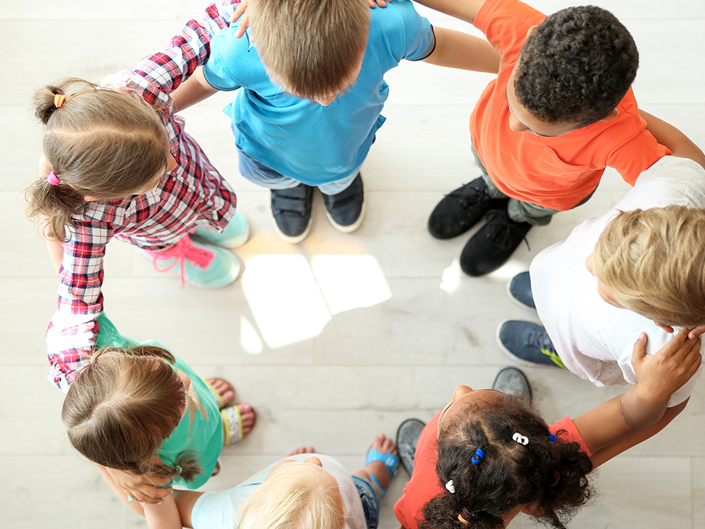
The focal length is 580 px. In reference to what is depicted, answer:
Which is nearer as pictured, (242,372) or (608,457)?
(608,457)

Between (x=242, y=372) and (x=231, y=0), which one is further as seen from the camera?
(x=242, y=372)

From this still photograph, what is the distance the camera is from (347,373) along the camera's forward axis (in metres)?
1.78

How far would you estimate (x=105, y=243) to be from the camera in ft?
4.11

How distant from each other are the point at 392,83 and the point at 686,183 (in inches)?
40.8

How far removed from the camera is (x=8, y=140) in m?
1.87

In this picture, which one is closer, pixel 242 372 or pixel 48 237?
pixel 48 237

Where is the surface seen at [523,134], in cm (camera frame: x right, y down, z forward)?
(35, -26, 116)

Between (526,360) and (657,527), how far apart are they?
624 mm

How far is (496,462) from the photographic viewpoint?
1036mm

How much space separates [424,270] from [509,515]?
821mm

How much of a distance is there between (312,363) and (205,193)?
2.07 feet

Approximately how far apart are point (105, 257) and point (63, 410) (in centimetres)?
78

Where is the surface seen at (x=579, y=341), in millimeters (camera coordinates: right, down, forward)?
(477, 162, 1200)

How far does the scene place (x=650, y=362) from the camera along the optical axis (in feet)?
3.40

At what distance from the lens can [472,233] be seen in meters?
1.79

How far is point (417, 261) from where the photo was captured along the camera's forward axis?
1796 mm

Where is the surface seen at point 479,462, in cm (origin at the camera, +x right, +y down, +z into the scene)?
(23, 36, 105)

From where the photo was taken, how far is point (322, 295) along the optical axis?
1808 mm

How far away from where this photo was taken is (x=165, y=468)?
1304mm

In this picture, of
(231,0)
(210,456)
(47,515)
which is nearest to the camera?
(231,0)

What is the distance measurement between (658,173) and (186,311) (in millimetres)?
1366

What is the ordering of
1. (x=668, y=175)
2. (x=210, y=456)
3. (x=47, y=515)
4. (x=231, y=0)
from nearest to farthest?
(x=668, y=175), (x=231, y=0), (x=210, y=456), (x=47, y=515)
